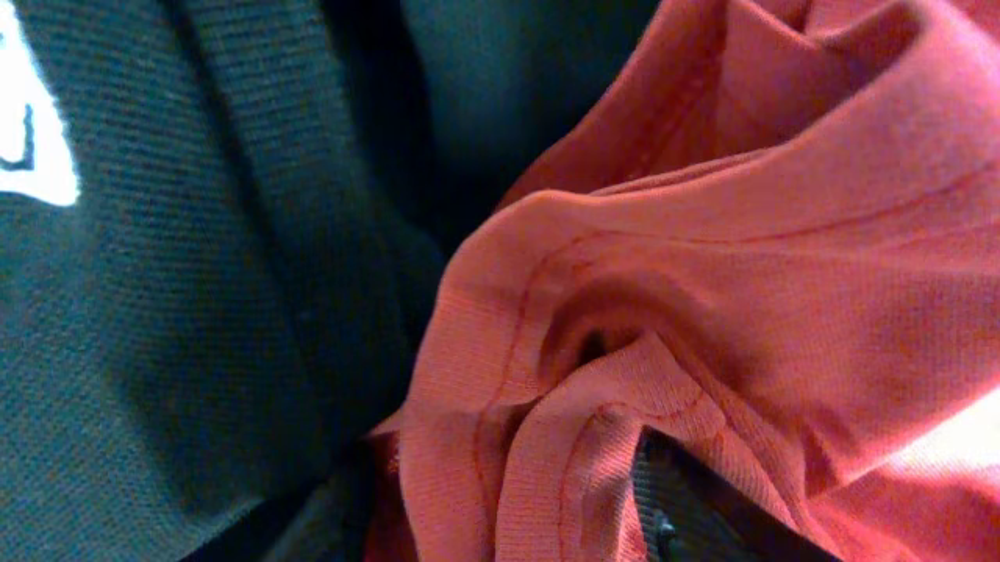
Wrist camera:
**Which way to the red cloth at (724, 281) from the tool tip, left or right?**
From what I can see, right.

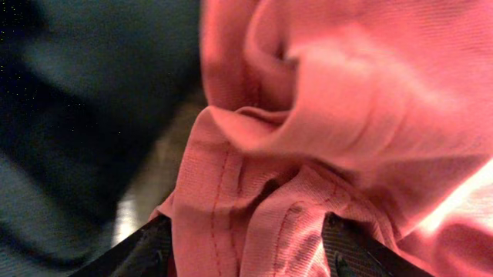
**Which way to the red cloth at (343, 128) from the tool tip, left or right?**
From what I can see, right.

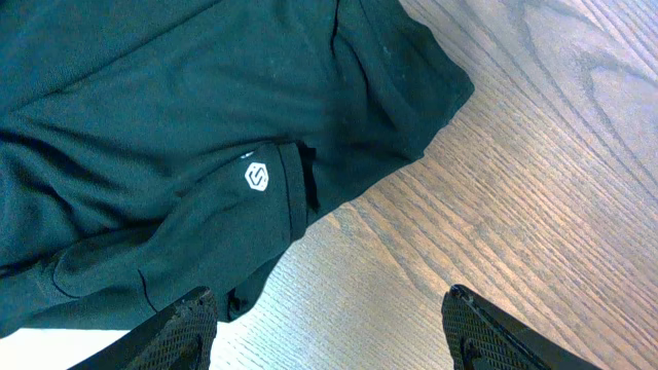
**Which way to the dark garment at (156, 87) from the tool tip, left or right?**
From what I can see, left.

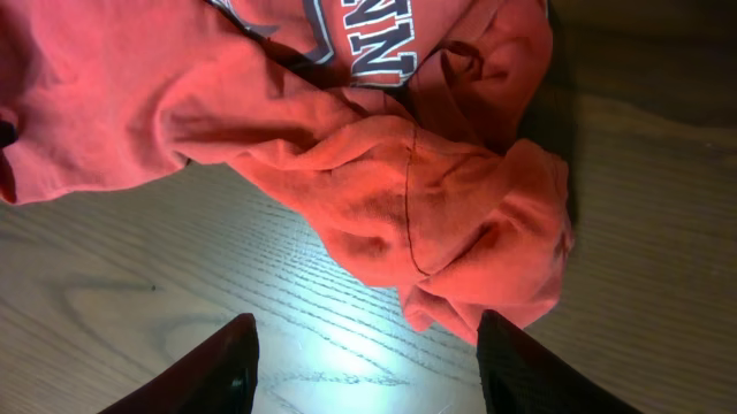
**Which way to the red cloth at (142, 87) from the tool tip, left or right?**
From what I can see, left.

